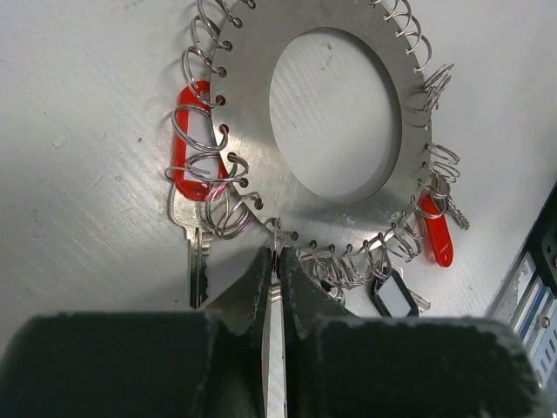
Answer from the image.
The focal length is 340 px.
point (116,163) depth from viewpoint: 12.2cm
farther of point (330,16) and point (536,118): point (536,118)
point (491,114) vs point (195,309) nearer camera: point (195,309)
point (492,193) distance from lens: 25.0cm
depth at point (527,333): 28.6cm
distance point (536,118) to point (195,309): 31.6cm
